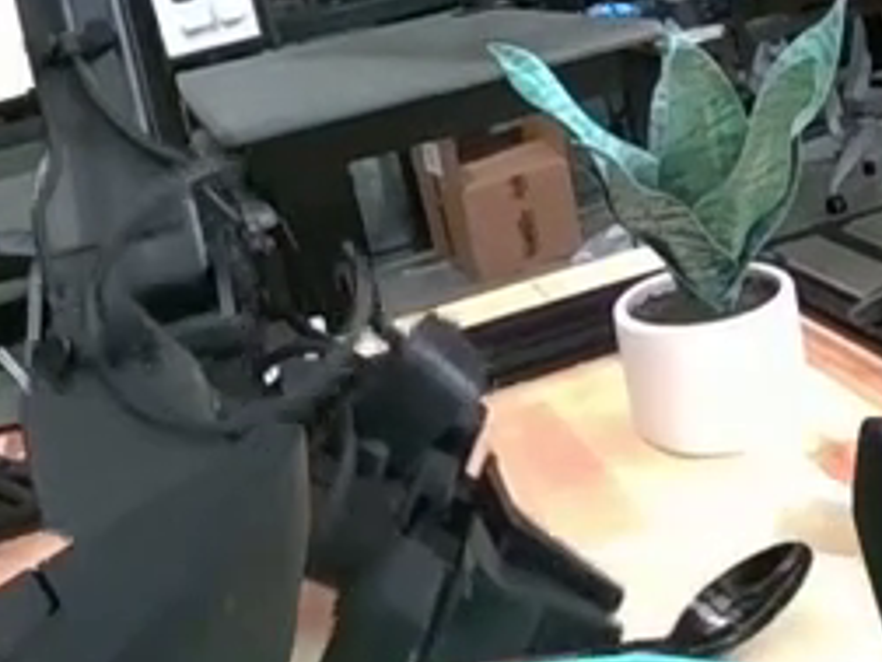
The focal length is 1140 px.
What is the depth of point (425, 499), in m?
0.38
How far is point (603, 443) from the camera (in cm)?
62.5
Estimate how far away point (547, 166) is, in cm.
321.8
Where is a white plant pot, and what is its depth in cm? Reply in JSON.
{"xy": [719, 373], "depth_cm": 57.7}
